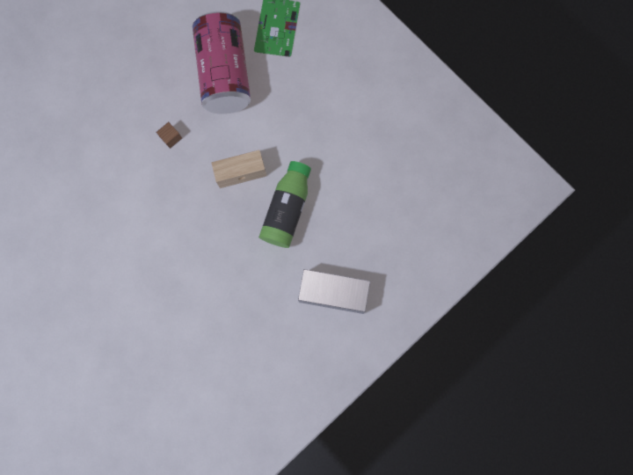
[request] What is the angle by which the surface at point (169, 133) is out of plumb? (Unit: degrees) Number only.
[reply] 89
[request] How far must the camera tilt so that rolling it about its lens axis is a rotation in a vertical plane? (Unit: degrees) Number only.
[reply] 79
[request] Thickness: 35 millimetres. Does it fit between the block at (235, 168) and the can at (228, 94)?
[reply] yes
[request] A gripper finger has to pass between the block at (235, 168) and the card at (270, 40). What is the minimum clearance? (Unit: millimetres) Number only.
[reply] 151
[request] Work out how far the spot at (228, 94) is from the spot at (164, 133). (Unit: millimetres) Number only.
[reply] 106
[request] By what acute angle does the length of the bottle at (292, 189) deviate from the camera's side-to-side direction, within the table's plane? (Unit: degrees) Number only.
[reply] 72
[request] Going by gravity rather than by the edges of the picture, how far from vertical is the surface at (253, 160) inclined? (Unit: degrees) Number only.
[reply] 90
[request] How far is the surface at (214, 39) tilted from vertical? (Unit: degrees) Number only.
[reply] 86
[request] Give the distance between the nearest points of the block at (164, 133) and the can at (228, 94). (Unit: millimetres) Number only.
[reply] 47
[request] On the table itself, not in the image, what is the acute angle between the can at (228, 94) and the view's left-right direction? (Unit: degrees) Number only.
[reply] 82
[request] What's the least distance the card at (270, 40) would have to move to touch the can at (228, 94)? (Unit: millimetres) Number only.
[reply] 22
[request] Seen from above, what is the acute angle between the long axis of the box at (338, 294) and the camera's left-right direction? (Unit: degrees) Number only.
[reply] 10
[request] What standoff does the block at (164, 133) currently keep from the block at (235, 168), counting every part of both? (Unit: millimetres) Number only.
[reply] 64
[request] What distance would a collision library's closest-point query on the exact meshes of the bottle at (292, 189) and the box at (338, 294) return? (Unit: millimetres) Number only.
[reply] 36
